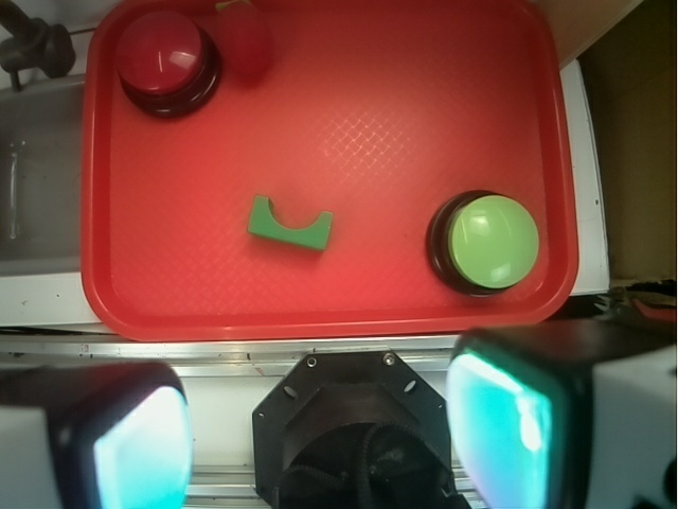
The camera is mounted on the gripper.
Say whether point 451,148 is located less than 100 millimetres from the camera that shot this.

no

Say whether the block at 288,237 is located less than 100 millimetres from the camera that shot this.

no

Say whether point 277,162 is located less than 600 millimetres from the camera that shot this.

yes

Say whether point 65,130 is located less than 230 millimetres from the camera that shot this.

no

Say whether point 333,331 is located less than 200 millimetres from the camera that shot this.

no

